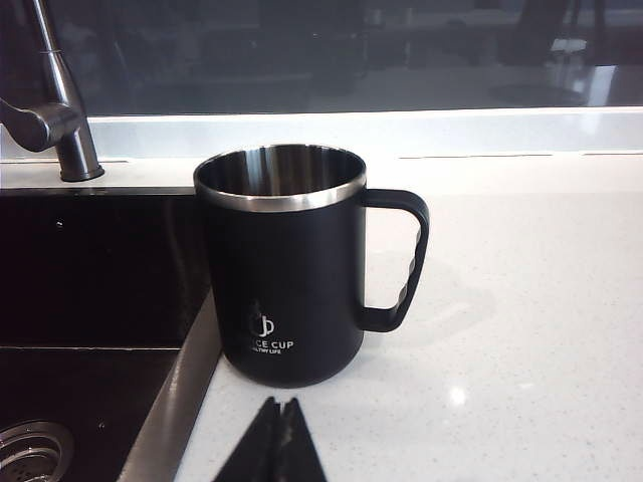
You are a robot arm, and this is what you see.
The depth of the tabletop at pixel (522, 331) is 10.9 in.
Of the pair the mug at pixel (287, 264) and the spot at (152, 177), the one farther out is the spot at (152, 177).
The distance from the camera to the spot at (115, 292) comes out to 20.8 in.
From the tabletop at pixel (522, 331) to the mug at pixel (287, 264) it is 6.4 in.
The picture puts the spot at (427, 61) at a depth of 22.2 in.
